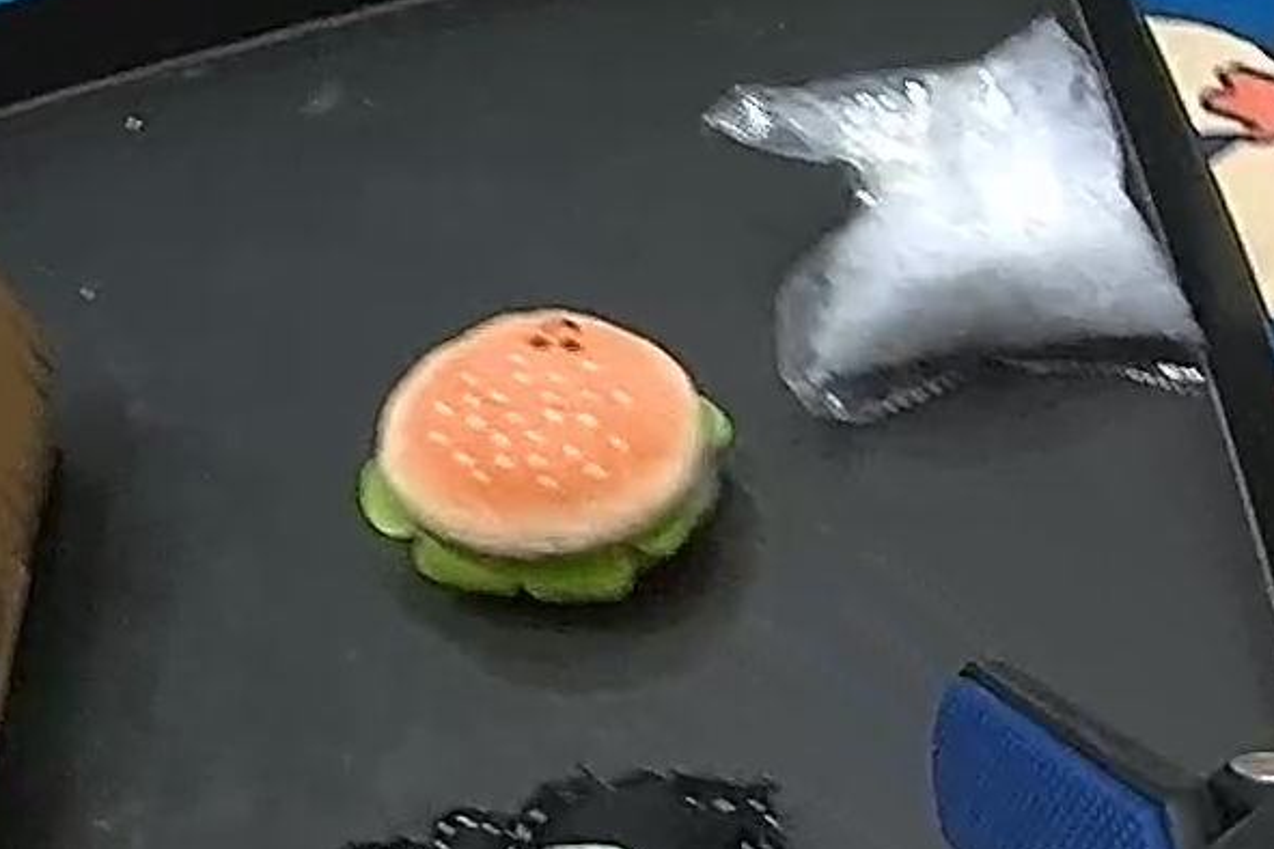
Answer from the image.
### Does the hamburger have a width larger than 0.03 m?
yep

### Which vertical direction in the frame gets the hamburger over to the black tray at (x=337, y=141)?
up

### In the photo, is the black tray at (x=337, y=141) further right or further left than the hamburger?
left

